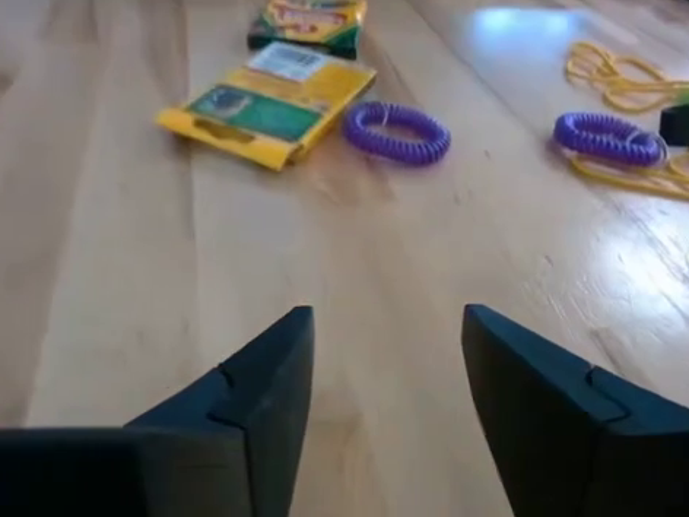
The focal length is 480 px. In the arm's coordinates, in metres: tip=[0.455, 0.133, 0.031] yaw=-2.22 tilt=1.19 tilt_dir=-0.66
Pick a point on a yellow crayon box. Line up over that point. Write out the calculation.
Yellow crayon box: pixel (266, 113)
Going straight down, the gripper lands at: (384, 423)
Error right in the picture ≈ -0.054 m
Error up in the picture ≈ 0.154 m
Picture right, in the arm's axes = (cos(yaw), sin(yaw)) = (cos(-2.22), sin(-2.22)) = (-0.605, -0.797)
Picture up, in the arm's axes = (-sin(yaw), cos(yaw)) = (0.797, -0.605)
Move = error right × picture right + error up × picture up = -0.054 × (-0.605, -0.797) + 0.154 × (0.797, -0.605) = (0.155, -0.050) m
New position = tip + move = (0.455, 0.133) + (0.155, -0.050) = (0.610, 0.083) m
Distance to move = √(0.155² + (-0.050)²) = 0.163 m
Already lined up (within 0.02 m)? 0.163 ≥ 0.02, so no
